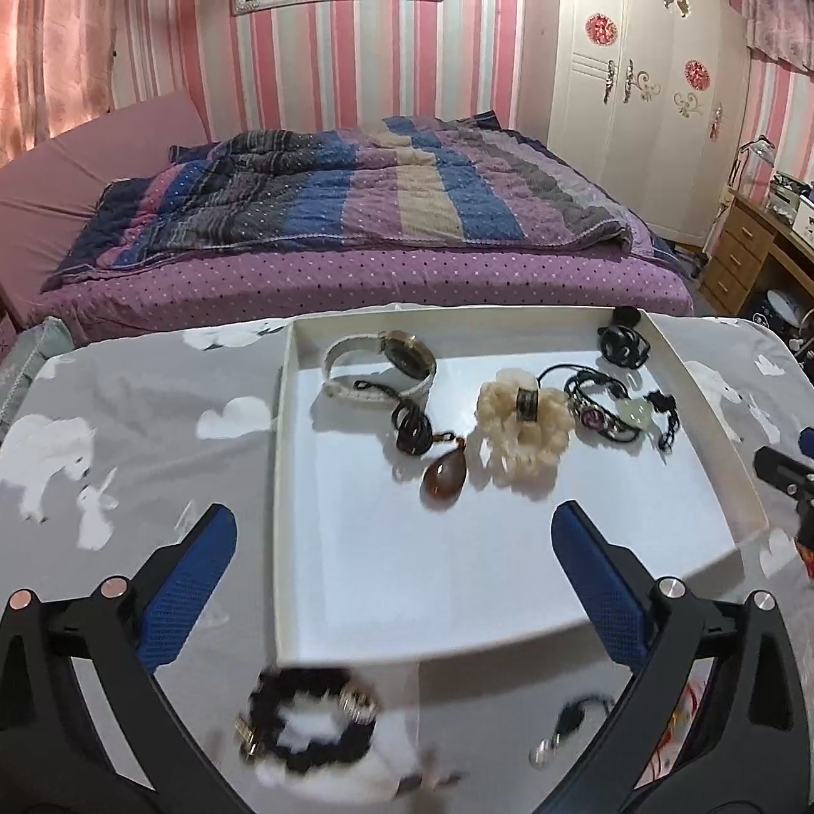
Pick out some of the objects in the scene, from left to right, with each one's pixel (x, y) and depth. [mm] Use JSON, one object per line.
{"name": "white tray", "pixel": [364, 571], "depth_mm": 202}
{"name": "wristwatch", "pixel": [406, 353], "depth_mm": 268}
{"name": "striped quilt", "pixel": [427, 183], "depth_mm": 1160}
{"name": "brown pendant necklace", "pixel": [444, 479], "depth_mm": 228}
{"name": "cream scrunchie", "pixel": [523, 449], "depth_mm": 240}
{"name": "black cord necklace", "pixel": [589, 412], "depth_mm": 256}
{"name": "black cord necklace", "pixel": [620, 344], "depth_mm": 293}

